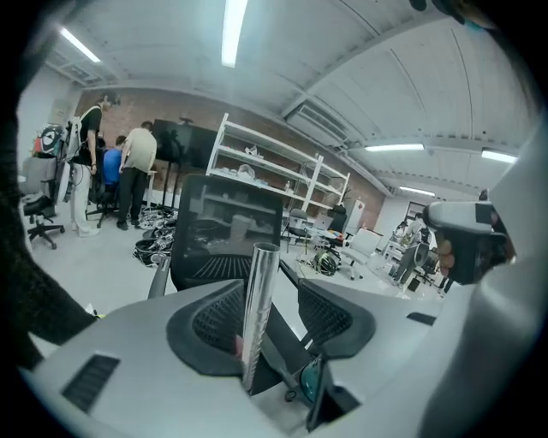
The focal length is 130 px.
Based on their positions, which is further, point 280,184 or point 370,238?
point 280,184

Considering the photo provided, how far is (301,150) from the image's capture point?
126.68 inches

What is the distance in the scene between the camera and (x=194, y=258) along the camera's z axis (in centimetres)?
46.6

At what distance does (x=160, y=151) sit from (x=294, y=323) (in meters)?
3.305

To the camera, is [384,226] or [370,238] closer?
[370,238]

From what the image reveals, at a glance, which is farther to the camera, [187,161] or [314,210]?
[314,210]

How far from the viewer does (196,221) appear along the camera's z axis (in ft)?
1.576

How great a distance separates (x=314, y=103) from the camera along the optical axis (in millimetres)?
2092

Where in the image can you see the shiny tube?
[259, 307]

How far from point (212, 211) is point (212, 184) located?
0.121 meters

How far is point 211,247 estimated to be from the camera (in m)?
0.516

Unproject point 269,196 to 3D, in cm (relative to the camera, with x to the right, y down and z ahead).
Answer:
(-2.2, -11.1, 67.0)

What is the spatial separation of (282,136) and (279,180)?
1125 mm

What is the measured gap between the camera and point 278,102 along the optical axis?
241.7 cm

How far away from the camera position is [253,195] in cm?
63.0

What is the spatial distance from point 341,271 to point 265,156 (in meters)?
3.078

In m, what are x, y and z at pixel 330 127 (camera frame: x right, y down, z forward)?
(1.292, -2.054, 2.484)

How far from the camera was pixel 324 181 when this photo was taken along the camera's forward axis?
3747 mm
